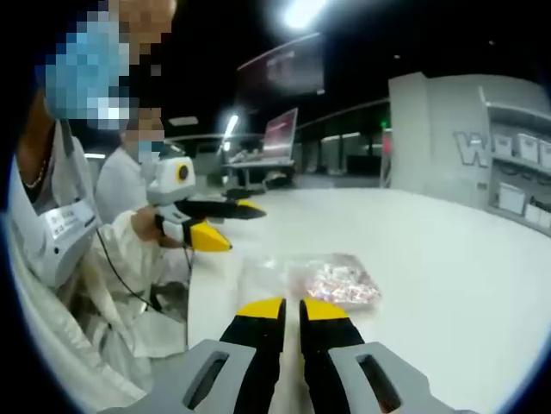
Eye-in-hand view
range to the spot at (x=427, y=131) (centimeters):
181.4
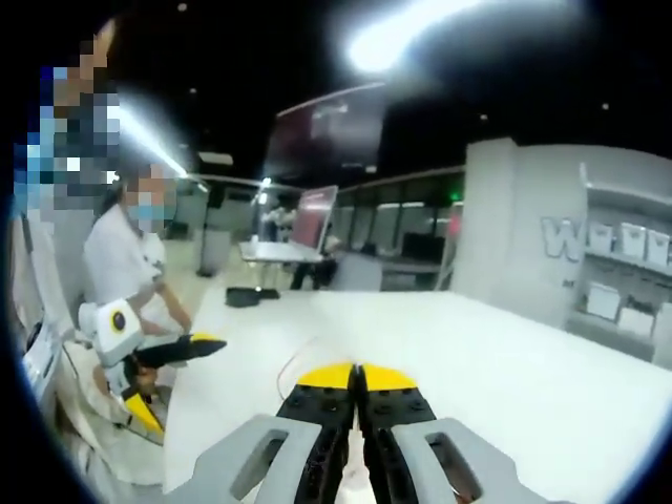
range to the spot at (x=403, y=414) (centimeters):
6.0
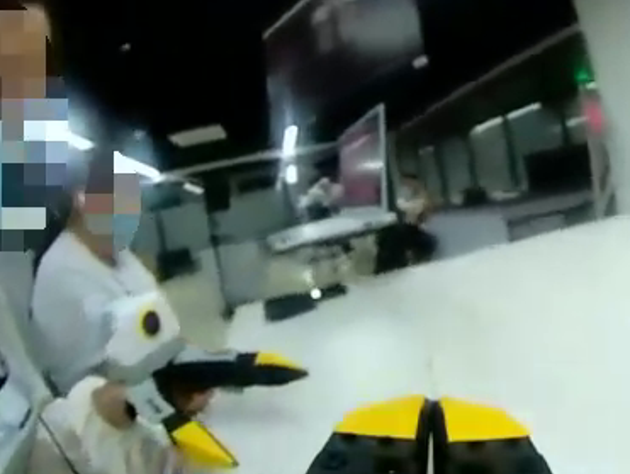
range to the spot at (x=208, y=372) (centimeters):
31.6
